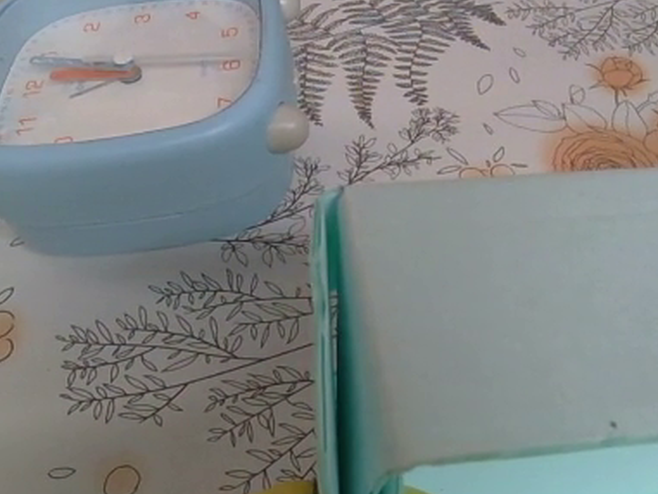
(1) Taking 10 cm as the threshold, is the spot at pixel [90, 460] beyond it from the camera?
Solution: Yes
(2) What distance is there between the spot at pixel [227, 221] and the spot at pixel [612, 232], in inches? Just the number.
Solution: 5.0
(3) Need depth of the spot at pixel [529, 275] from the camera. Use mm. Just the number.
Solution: 68
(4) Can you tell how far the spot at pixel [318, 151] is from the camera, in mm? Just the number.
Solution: 228
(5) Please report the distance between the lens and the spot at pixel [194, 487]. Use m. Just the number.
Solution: 0.156
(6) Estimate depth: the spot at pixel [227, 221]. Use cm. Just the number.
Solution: 18.6
